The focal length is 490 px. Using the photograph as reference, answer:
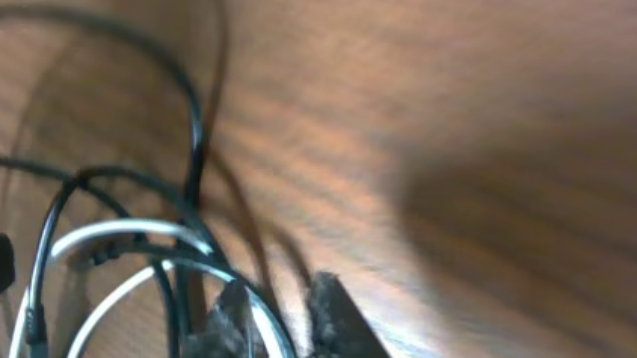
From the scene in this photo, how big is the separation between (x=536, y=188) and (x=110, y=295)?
0.144m

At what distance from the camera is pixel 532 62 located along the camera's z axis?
136 mm

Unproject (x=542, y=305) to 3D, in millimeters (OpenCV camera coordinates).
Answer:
(55, 31, 129)

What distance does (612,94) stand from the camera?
0.422 ft

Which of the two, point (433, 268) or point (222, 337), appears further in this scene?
point (433, 268)

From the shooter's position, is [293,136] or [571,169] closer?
[571,169]

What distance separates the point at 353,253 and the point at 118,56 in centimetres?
12.1

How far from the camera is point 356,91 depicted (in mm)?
151

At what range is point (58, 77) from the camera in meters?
0.197

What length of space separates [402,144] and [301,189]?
0.034 m

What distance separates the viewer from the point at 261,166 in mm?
160

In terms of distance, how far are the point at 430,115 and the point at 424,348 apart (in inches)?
2.51

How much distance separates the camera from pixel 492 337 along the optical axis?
0.433ft

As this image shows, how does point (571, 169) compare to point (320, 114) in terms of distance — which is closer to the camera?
point (571, 169)

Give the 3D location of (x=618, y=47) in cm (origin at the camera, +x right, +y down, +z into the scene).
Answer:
(7.5, -3.3, 12.9)

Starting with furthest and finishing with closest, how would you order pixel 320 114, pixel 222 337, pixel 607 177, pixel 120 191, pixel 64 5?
1. pixel 64 5
2. pixel 120 191
3. pixel 320 114
4. pixel 607 177
5. pixel 222 337

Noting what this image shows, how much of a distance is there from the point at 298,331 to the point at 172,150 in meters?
0.076

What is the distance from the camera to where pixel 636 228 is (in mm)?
124

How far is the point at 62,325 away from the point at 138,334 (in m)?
0.037

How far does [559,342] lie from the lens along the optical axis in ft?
0.417

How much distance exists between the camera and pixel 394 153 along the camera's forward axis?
0.477ft

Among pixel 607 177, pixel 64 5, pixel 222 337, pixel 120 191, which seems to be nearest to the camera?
pixel 222 337

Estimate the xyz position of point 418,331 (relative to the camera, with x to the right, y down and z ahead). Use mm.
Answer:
(27, 41, 138)
